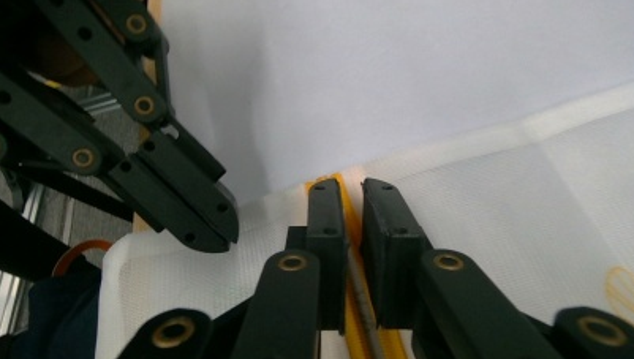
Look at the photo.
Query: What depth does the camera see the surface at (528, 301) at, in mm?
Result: around 96 millimeters
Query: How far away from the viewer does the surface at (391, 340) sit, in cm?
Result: around 8.7 centimeters
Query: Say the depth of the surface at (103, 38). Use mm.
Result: around 94 millimeters
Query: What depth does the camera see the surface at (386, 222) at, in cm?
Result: around 7.7 centimeters
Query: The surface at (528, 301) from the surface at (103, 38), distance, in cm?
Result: around 13.9 centimeters
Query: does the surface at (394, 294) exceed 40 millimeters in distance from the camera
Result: yep
